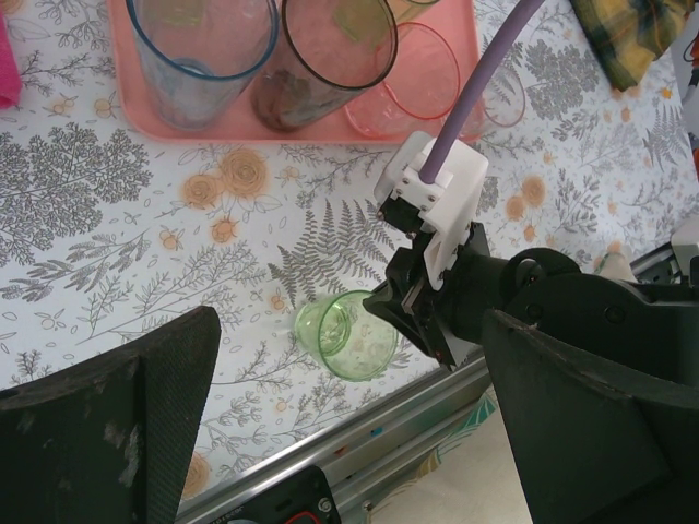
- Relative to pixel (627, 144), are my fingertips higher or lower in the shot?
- Lower.
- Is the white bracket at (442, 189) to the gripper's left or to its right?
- Right.
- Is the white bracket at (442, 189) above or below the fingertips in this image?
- Above.
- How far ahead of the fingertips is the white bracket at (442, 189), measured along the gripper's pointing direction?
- 7.7 centimetres.
